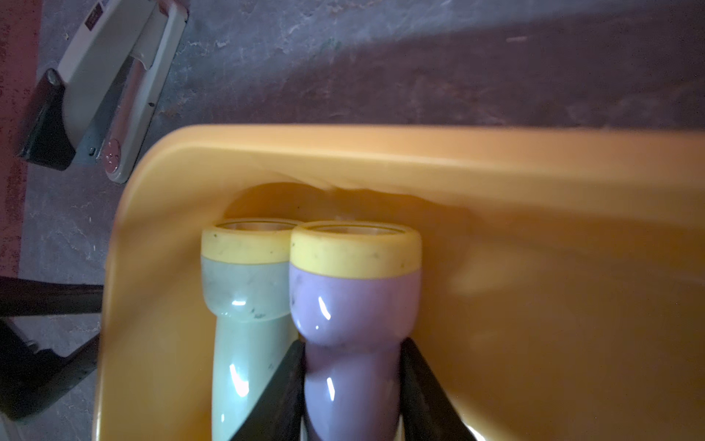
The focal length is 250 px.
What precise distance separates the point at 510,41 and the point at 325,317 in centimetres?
11.1

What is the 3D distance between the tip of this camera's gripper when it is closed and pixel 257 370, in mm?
34

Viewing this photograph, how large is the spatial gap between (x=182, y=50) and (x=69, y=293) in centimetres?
17.1

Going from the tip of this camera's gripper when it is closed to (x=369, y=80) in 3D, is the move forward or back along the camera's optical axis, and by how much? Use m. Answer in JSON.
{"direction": "forward", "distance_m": 0.021}

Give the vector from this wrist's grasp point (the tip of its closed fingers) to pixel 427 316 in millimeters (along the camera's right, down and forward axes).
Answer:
(31, -14, 3)

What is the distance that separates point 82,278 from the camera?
0.27m

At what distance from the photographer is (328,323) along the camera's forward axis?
0.07 m

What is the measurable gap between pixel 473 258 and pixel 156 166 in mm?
112

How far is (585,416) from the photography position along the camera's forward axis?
0.08 metres

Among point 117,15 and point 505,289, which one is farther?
point 117,15

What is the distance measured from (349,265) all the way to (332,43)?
0.11 metres

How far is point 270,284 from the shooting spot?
0.278 feet

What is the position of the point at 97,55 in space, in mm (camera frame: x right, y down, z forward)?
(-169, -101, 166)

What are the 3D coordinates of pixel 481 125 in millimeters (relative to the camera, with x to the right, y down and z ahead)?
(52, -32, 95)

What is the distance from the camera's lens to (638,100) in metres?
0.08

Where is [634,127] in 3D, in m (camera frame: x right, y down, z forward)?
(0.088, -0.025, 0.076)

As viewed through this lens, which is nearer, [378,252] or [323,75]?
[378,252]

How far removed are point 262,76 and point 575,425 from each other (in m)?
0.20

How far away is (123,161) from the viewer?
0.696ft

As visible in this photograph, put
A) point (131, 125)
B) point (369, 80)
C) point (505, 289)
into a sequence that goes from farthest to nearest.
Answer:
1. point (131, 125)
2. point (369, 80)
3. point (505, 289)

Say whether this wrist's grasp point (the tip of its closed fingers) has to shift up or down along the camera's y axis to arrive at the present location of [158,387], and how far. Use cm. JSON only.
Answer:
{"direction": "down", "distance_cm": 2.1}

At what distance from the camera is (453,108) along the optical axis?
0.10 metres

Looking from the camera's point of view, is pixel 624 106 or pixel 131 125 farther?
pixel 131 125

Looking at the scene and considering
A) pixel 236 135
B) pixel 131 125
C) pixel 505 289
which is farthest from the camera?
pixel 131 125

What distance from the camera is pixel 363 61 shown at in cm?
11.8

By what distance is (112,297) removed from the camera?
3.80 inches

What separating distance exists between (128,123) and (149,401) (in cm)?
19.9
